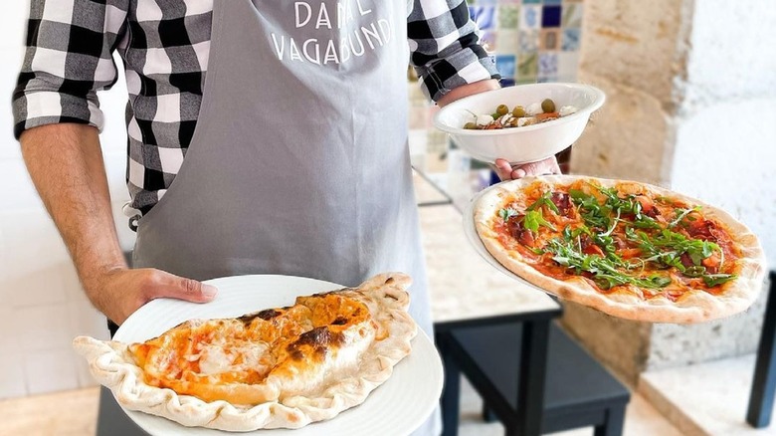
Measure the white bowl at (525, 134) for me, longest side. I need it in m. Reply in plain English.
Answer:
I'd say 0.20 metres.
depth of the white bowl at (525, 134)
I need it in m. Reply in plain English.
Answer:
That's 1.34 metres.
